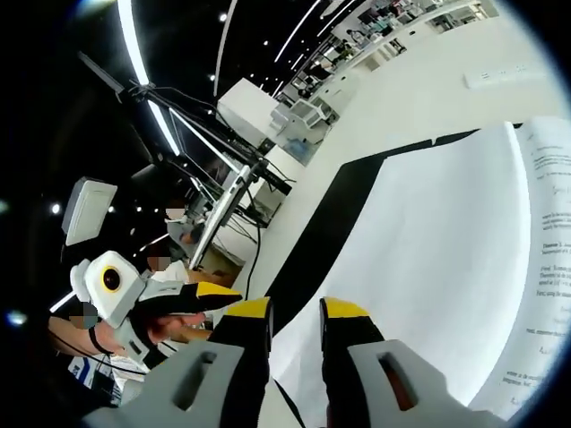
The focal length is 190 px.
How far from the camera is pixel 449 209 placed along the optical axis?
0.104 metres

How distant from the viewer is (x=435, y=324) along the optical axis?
7.0 cm

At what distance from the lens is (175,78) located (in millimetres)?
2228

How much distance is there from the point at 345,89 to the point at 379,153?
244.8cm

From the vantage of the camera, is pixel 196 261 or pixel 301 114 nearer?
pixel 196 261

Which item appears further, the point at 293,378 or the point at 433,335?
the point at 293,378

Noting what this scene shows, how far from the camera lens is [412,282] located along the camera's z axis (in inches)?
4.08

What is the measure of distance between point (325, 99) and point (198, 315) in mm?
3007

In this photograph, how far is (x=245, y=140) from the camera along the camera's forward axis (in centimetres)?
461.3

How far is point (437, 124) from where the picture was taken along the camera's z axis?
158 millimetres

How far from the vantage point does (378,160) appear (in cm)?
23.3

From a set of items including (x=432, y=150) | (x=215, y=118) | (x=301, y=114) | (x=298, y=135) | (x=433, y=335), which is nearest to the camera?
(x=433, y=335)

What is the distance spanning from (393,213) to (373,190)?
0.185 feet

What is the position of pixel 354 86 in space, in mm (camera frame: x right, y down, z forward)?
(851, -1623, 1881)

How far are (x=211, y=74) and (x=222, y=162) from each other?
3.983m

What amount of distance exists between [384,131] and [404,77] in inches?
9.91

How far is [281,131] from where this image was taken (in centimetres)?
383.8

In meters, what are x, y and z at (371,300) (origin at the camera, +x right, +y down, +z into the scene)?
(0.066, 0.067, 0.125)

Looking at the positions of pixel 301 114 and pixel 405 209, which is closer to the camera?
pixel 405 209

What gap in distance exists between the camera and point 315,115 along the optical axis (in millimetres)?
2777

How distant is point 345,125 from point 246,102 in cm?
432.0

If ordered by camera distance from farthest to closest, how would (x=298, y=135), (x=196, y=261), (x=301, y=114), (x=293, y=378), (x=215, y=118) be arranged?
(x=215, y=118) > (x=298, y=135) > (x=301, y=114) > (x=196, y=261) > (x=293, y=378)

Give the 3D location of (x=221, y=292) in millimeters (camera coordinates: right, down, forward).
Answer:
(-65, 79, 173)
